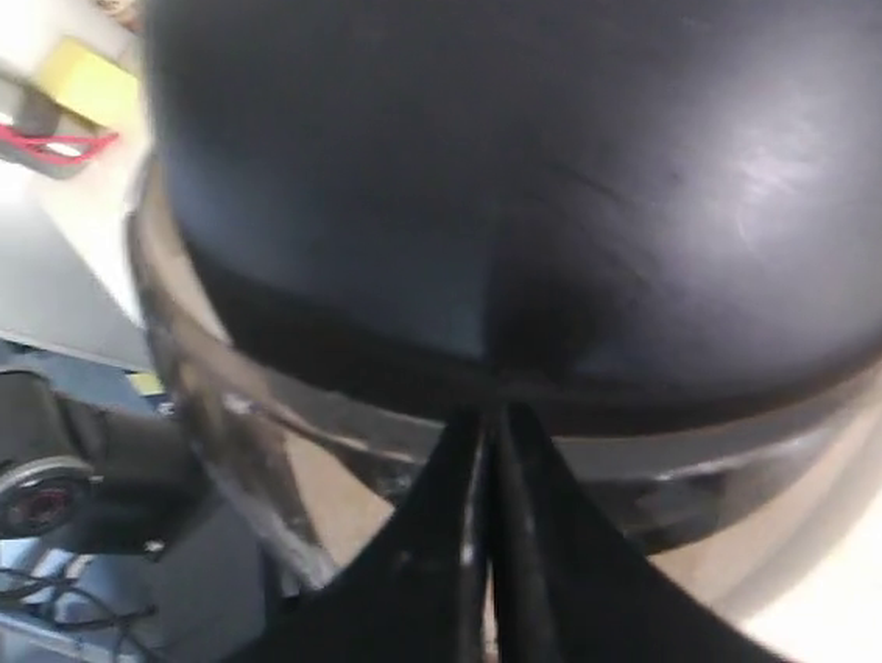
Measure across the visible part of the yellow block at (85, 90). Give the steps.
Physical size ≈ 5.4 cm
Opposite edges: (73, 111), (104, 59)
Size in pixels = sqrt((104 - 73)^2 + (111 - 59)^2) = 61 px
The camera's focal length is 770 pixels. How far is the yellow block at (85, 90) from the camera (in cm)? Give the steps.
Depth = focal length * physical size / size in pixels = 770 * 5.4 / 61 = 68.2 cm
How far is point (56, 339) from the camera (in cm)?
84.5
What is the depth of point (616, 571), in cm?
7.4
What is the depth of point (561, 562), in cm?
7.6
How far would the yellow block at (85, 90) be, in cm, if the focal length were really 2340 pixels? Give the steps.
Depth = focal length * physical size / size in pixels = 2340 * 5.4 / 61 = 207.1 cm
